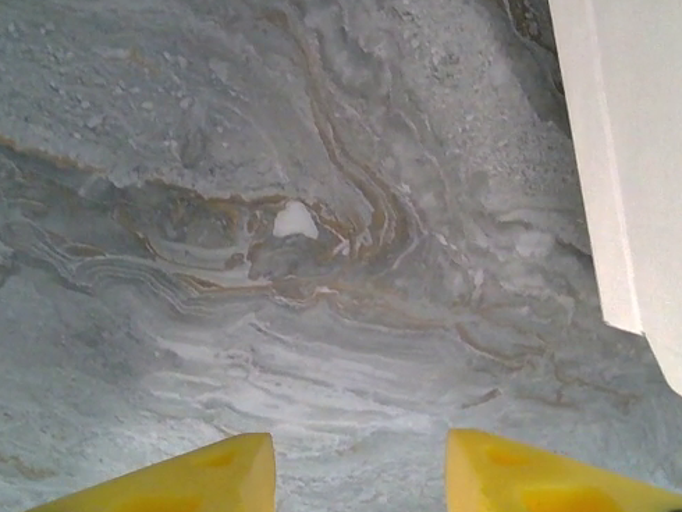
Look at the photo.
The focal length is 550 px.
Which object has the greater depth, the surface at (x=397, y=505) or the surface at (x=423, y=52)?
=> The surface at (x=397, y=505).
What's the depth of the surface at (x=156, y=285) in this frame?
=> About 25.1 cm.
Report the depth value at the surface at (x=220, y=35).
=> About 23.7 cm.
